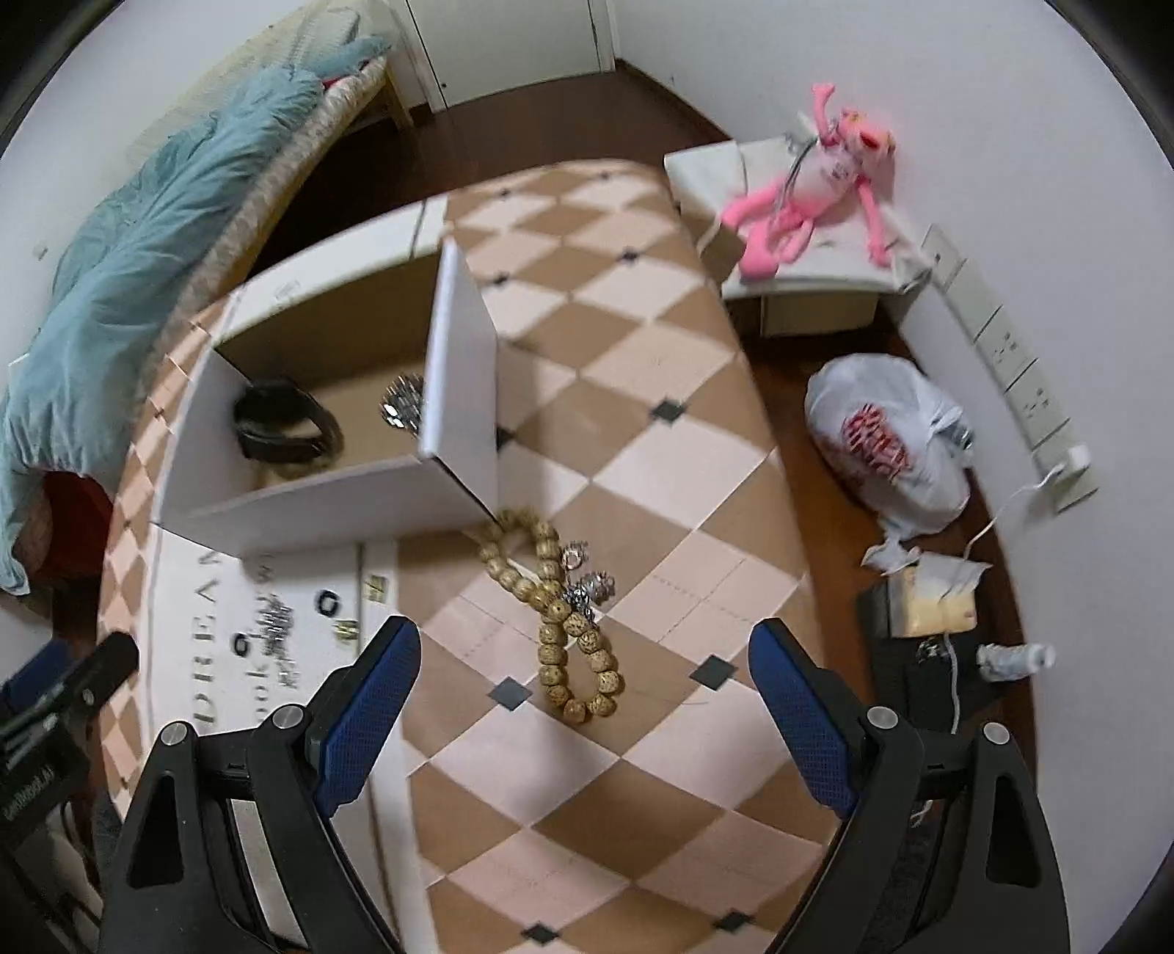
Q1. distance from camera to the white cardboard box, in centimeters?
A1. About 21.2cm.

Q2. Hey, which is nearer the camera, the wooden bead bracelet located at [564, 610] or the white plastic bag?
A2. The wooden bead bracelet.

